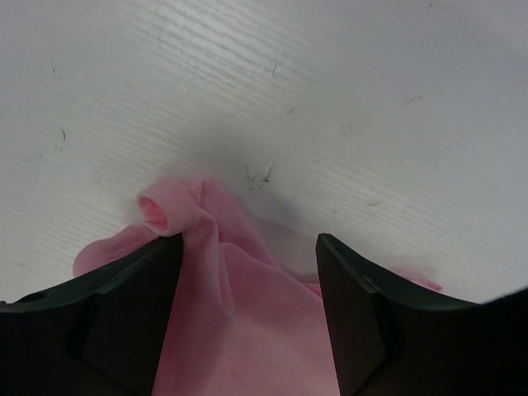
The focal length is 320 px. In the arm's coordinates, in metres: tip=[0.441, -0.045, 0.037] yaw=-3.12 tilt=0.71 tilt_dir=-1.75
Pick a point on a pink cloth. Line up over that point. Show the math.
Pink cloth: at (248, 333)
Spot straight below the gripper: (245, 231)
Error right in the picture ≈ 0.002 m
Error up in the picture ≈ -0.058 m
Picture right, in the arm's axes = (cos(yaw), sin(yaw)) = (cos(-3.12), sin(-3.12)) = (-1.000, -0.022)
Picture up, in the arm's axes = (-sin(yaw), cos(yaw)) = (0.022, -1.000)
Move = error right × picture right + error up × picture up = 0.002 × (-1.000, -0.022) + (-0.058) × (0.022, -1.000) = (-0.003, 0.058) m
Goal = tip + move = (0.441, -0.045) + (-0.003, 0.058) = (0.438, 0.013) m
Length of the move = √((-0.003)² + 0.058²) = 0.058 m
Lined up to begin with (within 0.02 m)? 0.058 ≥ 0.02, so no
